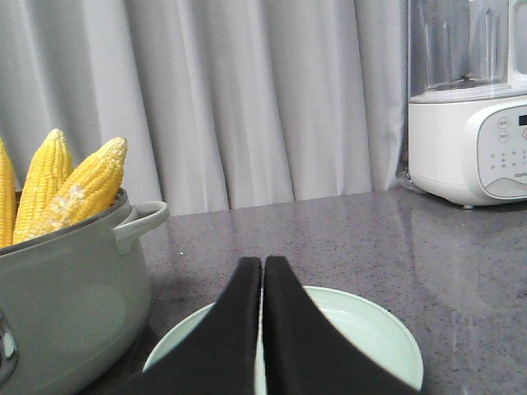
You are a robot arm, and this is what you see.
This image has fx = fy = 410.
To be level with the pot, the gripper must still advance 15 cm.
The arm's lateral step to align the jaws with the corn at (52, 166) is 21 cm left.
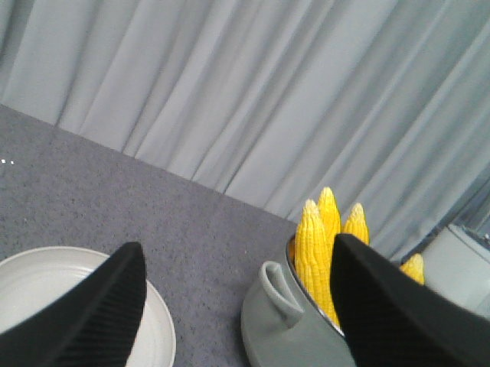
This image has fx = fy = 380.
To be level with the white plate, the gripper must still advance 23 cm.
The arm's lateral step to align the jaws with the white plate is 21 cm left.
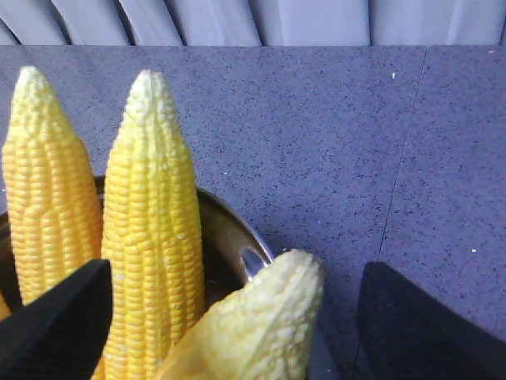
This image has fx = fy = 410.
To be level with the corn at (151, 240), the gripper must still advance 6 cm.
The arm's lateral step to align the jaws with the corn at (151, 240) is 4 cm left.
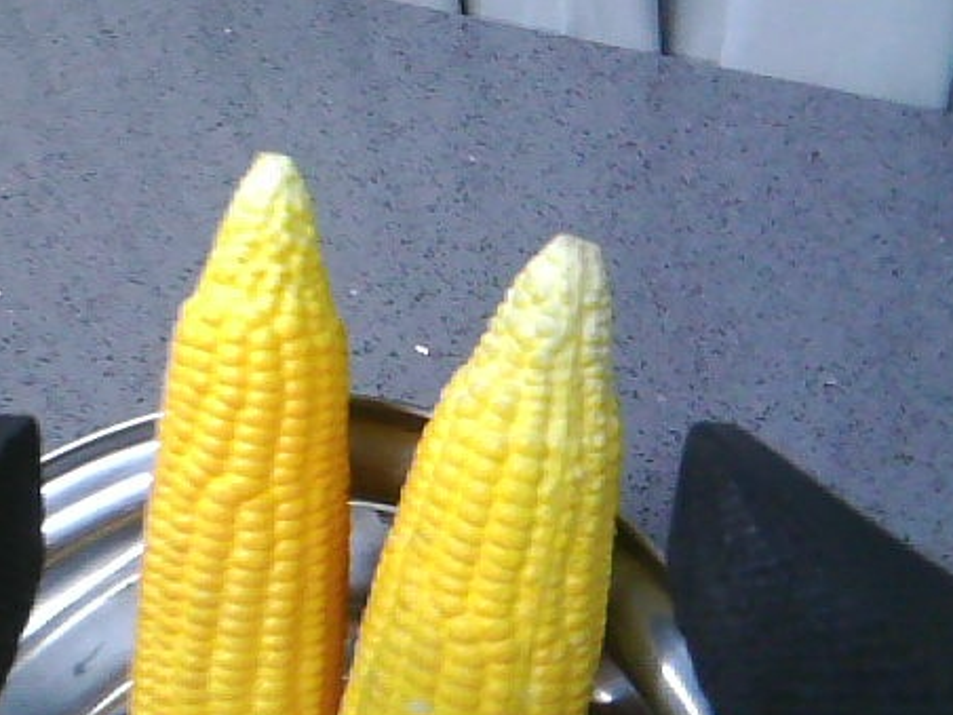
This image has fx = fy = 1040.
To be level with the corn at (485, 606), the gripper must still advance 5 cm.
